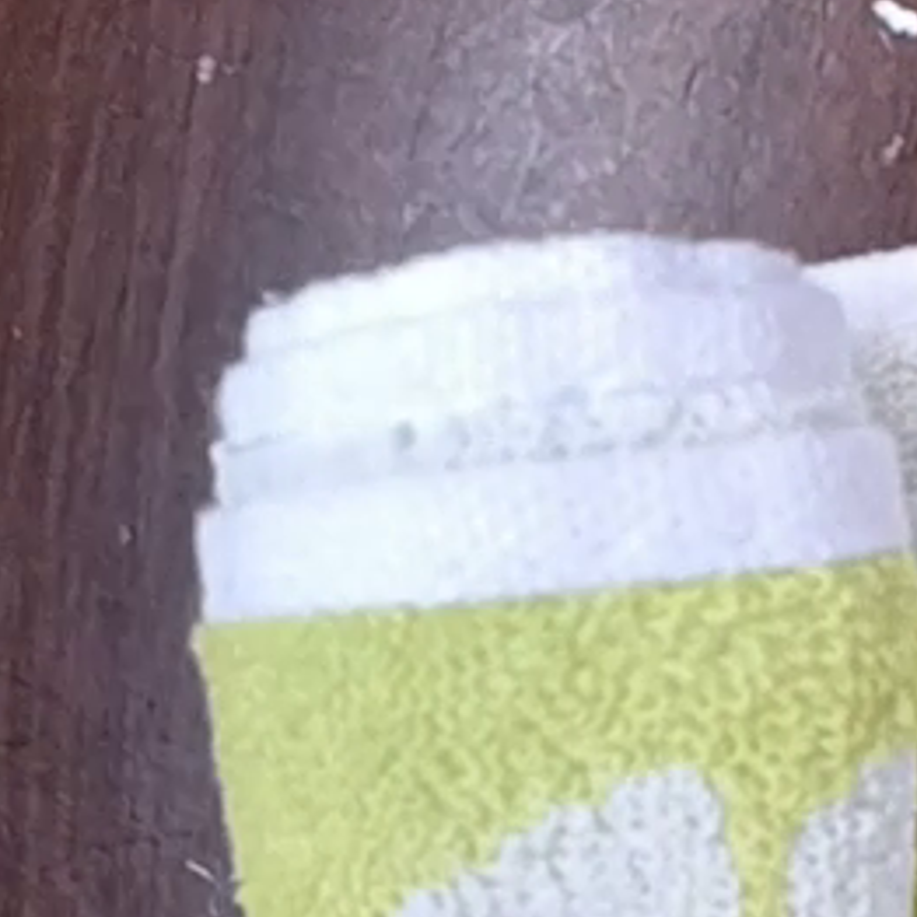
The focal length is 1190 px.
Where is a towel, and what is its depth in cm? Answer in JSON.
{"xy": [568, 628], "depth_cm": 5.9}
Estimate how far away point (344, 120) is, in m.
0.107
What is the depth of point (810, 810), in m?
0.061
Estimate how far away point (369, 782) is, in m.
0.061
